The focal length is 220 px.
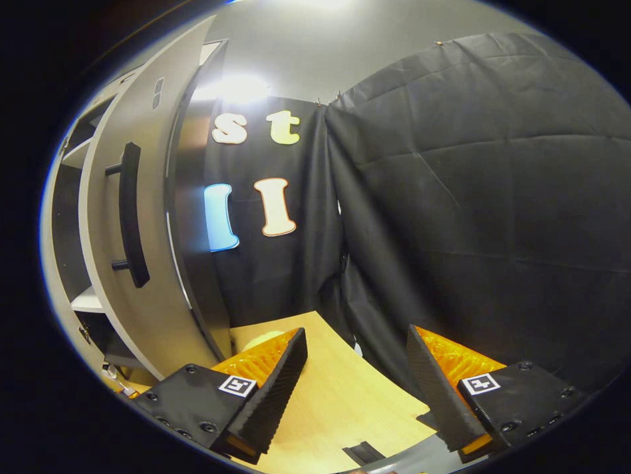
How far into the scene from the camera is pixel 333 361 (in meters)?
0.565

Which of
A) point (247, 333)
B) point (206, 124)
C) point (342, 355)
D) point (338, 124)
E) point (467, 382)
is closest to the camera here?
point (467, 382)

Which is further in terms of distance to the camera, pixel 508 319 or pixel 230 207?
pixel 230 207

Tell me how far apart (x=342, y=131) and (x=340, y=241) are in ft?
2.241

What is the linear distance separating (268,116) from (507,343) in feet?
5.158

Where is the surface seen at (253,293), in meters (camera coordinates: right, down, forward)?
(-0.289, 0.286, 0.909)

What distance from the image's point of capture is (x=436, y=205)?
584 mm

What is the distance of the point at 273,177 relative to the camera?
1.011 meters

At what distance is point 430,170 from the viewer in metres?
0.585

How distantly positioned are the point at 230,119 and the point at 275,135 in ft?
0.936

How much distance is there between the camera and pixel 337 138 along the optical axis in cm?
107.2

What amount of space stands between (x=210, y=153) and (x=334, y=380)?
3.377 feet

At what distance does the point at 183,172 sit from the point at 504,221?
30.47 inches

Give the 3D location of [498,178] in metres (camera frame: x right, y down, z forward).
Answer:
(0.473, -0.187, 0.387)

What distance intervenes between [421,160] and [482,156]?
0.224 m

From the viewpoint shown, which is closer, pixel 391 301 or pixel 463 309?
pixel 463 309

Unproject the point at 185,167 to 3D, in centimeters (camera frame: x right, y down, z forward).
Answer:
(-28.4, -16.2, 36.5)

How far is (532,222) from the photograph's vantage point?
315 mm

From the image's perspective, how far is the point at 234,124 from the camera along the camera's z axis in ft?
2.822

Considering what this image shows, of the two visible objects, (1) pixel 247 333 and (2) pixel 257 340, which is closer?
(2) pixel 257 340

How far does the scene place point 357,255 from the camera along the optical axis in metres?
1.010

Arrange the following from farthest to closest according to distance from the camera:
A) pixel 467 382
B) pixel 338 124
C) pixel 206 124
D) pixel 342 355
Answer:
1. pixel 338 124
2. pixel 342 355
3. pixel 206 124
4. pixel 467 382

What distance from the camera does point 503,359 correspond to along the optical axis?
0.357m
